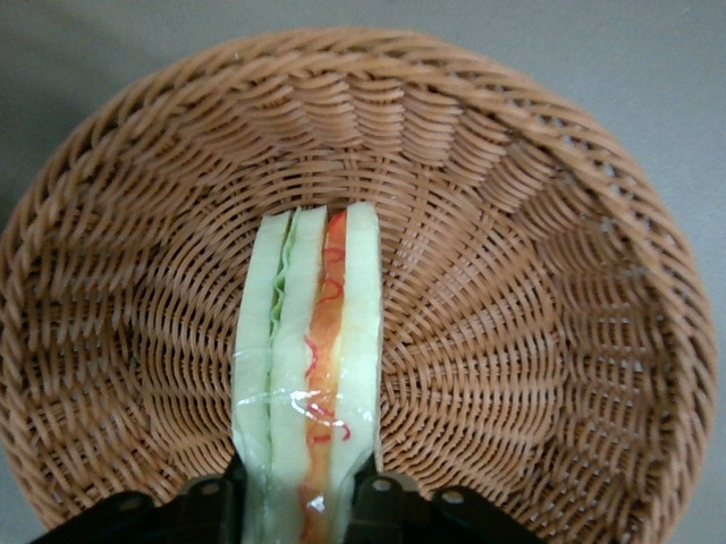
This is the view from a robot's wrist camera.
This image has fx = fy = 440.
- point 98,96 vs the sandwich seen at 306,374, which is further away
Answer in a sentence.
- Comparing point 98,96 with the sandwich seen at 306,374, the object at greater depth is point 98,96.
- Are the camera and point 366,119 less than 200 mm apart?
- Yes.
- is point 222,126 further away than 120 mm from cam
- Yes.
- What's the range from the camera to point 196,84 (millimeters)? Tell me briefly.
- The picture puts point 196,84 at a depth of 146 mm.
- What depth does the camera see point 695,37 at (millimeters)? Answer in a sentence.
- Seen from the camera, point 695,37 lies at a depth of 184 mm.
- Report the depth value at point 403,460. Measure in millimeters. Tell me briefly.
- The camera's distance to point 403,460 comes out to 224 mm.
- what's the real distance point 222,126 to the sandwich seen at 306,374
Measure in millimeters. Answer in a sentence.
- Between point 222,126 and the sandwich seen at 306,374, the distance is 99 mm.
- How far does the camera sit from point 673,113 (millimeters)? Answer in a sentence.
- Seen from the camera, point 673,113 lies at a depth of 191 mm.
